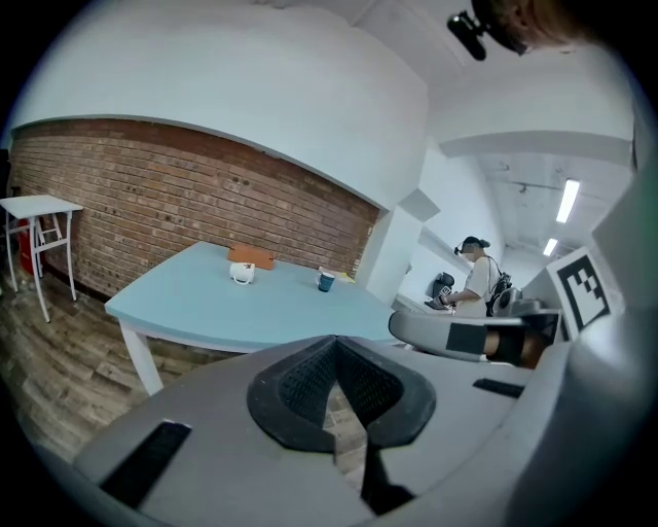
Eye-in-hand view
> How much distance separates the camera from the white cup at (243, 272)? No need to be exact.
55 cm
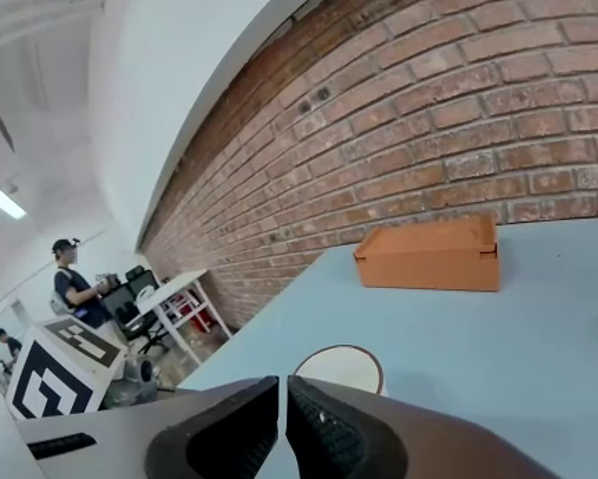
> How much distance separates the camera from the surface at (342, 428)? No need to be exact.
6 cm
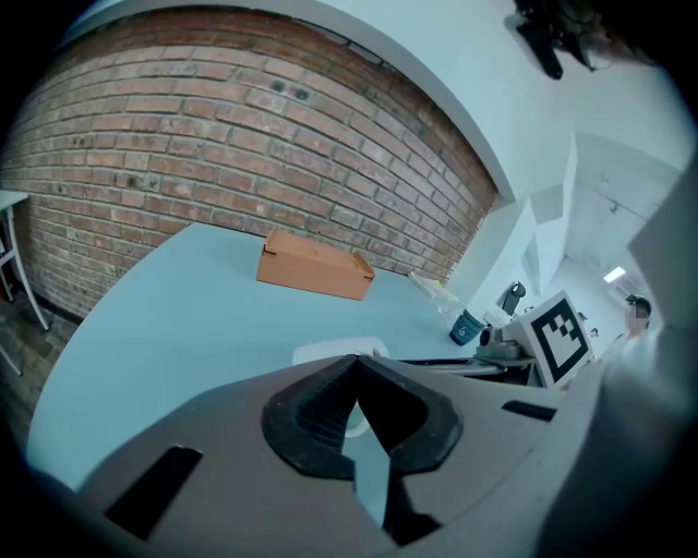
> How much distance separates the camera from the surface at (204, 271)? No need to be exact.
24 cm
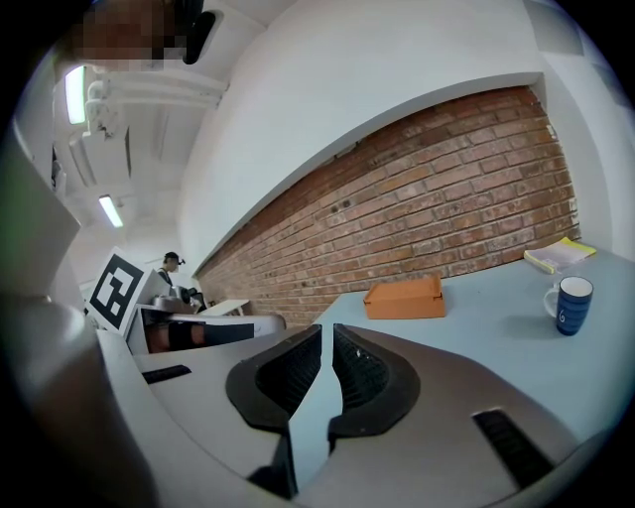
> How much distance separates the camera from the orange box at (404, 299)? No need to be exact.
39 cm
